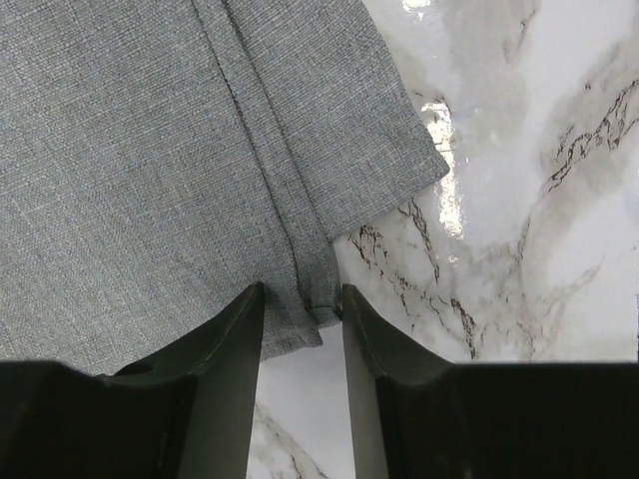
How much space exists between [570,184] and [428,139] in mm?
55

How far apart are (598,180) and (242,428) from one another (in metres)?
0.143

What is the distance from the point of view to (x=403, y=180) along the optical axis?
0.440 ft

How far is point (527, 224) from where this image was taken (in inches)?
5.61

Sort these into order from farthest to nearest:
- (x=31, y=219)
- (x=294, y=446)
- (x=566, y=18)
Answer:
(x=294, y=446)
(x=31, y=219)
(x=566, y=18)

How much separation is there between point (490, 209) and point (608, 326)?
7.4cm

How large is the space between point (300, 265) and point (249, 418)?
0.183 feet

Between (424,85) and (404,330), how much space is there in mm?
92

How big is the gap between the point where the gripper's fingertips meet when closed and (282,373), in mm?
41

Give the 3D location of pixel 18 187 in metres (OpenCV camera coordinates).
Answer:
(-0.107, -0.020, 0.136)

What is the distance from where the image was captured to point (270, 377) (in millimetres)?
167

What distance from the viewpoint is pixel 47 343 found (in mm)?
160

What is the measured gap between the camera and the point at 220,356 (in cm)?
8.3

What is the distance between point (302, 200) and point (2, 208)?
4.24 inches

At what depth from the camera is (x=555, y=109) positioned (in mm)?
129

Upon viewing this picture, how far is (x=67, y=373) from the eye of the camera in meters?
0.039

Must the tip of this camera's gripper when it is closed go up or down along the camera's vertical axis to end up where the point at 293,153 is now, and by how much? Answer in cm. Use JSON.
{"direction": "up", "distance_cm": 5.0}

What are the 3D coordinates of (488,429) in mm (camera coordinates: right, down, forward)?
(13, 15, 31)

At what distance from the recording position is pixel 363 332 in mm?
94

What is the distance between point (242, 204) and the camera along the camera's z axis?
140 millimetres

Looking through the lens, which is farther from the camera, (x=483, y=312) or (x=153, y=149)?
(x=483, y=312)

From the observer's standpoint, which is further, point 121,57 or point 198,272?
point 198,272

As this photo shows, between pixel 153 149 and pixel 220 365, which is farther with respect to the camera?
pixel 153 149

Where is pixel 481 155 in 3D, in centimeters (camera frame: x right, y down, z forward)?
(5.5, -3.1, 13.4)

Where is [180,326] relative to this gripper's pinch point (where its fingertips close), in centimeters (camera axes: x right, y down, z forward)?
(-5.1, 1.5, 1.0)

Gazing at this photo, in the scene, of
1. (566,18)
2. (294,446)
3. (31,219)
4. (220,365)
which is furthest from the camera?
(294,446)

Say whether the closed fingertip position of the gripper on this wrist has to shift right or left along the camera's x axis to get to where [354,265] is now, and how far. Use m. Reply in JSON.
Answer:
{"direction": "right", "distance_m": 0.019}
